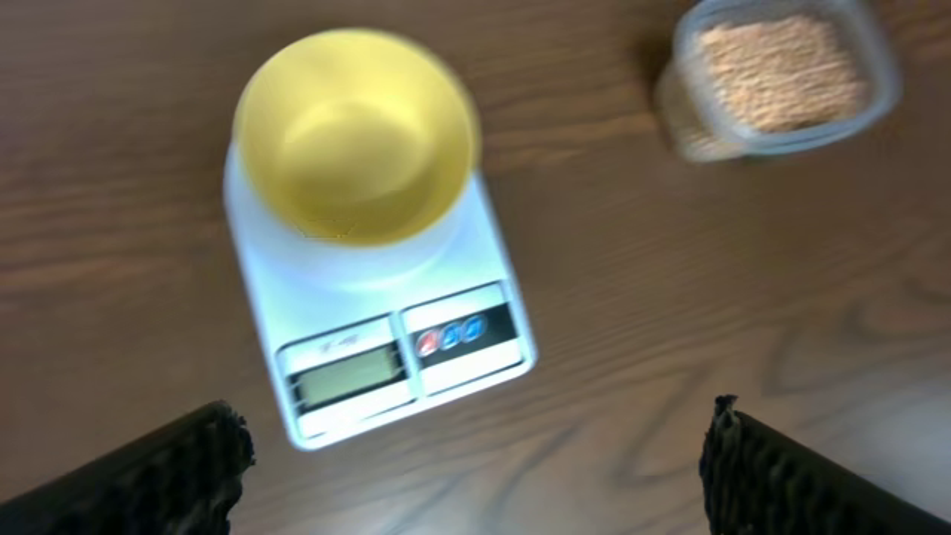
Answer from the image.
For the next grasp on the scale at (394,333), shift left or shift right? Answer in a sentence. The scale at (394,333) is positioned to the gripper's left.
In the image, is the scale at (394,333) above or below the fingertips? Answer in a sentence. The scale at (394,333) appears above the fingertips in the image.
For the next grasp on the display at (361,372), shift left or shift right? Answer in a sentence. The display at (361,372) is positioned to the gripper's left.
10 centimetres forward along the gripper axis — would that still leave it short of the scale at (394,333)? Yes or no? Yes
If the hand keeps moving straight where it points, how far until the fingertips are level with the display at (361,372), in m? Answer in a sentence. The approach depth from the fingertips to the display at (361,372) is about 0.156 metres.
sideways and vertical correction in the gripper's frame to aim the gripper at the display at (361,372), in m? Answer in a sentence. To center the display at (361,372) on the tool axis, the gripper moves 0.069 metres left and 0.107 metres down.
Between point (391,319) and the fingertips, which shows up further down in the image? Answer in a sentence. In the image, the fingertips appear further down.
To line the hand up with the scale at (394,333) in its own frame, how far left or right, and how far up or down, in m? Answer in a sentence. The sideways and vertical offset from the gripper's axis to the scale at (394,333) is 0.050 metres left and 0.091 metres down.
